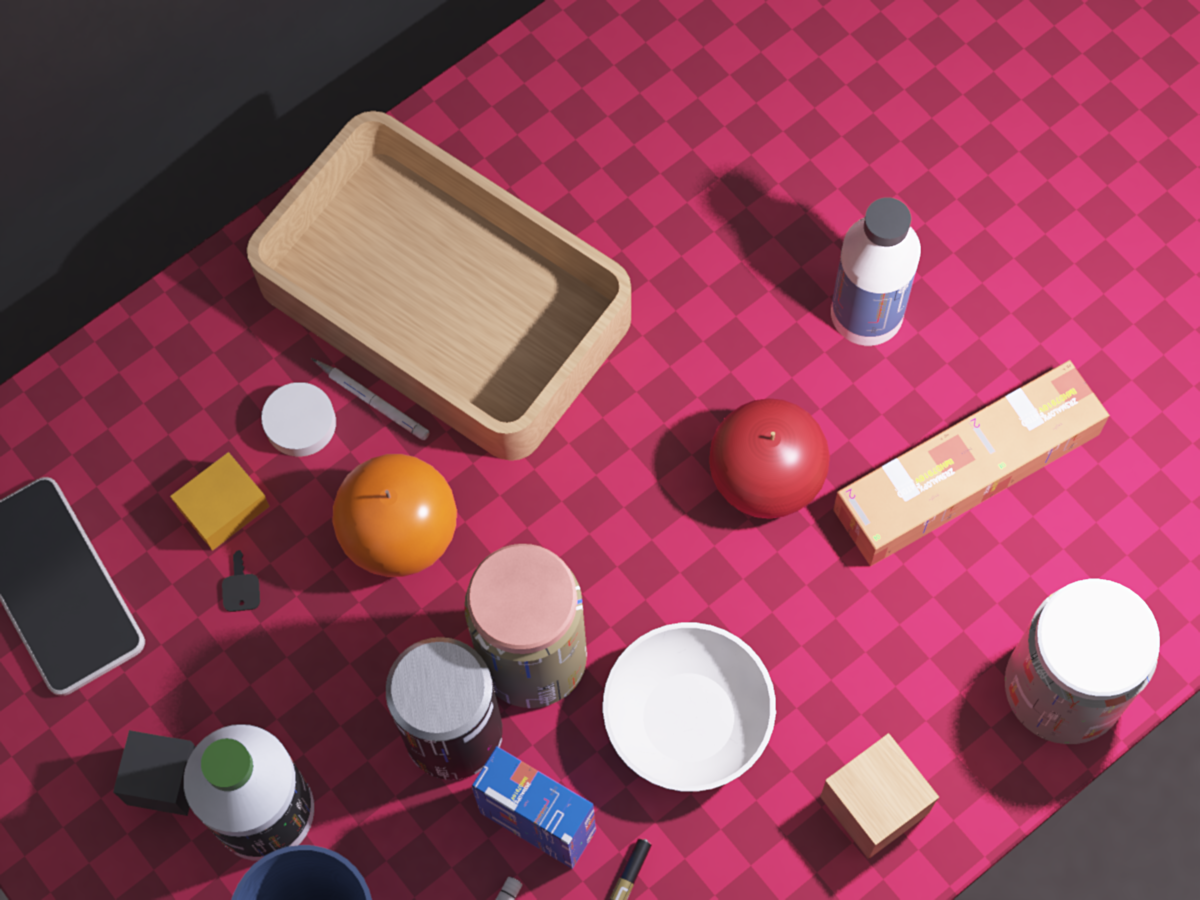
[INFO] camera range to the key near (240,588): 5 feet
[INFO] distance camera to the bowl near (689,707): 5 feet
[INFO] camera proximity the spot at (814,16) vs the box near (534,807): The box near (534,807)
